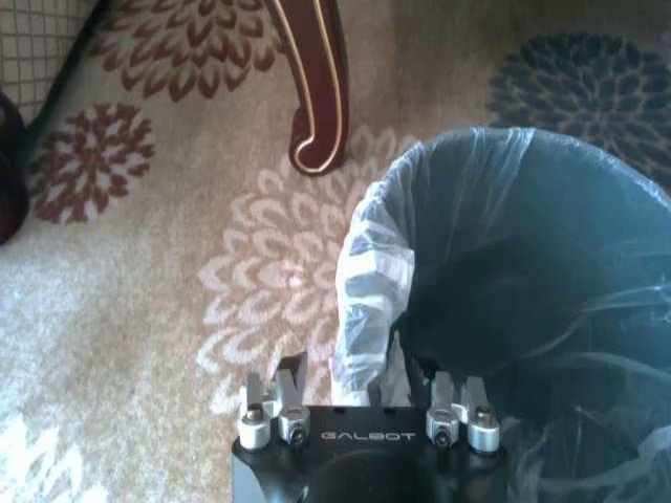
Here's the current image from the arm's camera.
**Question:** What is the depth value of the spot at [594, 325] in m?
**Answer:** 0.270

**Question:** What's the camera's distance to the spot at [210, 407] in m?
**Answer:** 0.425

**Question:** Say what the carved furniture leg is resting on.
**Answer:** The carved furniture leg is resting on a patterned carpet.

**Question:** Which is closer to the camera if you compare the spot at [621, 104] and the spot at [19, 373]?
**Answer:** spot at [19, 373]

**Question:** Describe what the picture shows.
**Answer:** A robot gripper is at the rim of a round bin lined with a clear plastic bag, above a beige floral carpet with a dark red, gold-trimmed furniture leg nearby.

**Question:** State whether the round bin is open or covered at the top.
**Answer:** The round bin is open at the top.

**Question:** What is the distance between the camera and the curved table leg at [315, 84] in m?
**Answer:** 0.451

